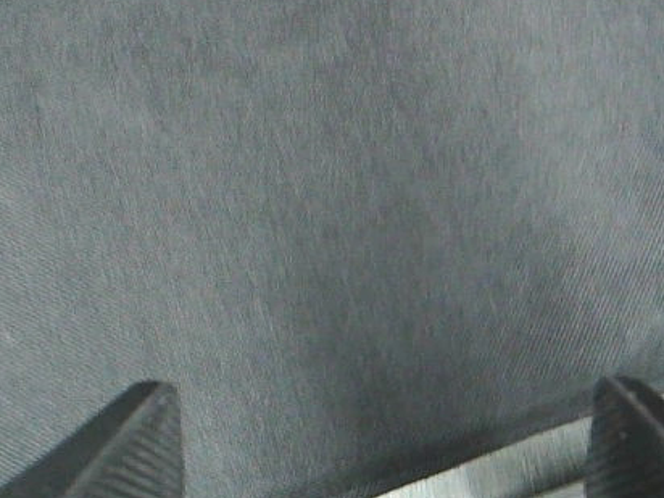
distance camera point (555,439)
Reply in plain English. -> Point (555,439) sits 31.9 centimetres from the camera.
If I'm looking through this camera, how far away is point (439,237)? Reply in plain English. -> The camera depth at point (439,237) is 34.1 centimetres.
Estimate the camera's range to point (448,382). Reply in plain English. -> Looking through the camera, point (448,382) is about 32.9 centimetres away.
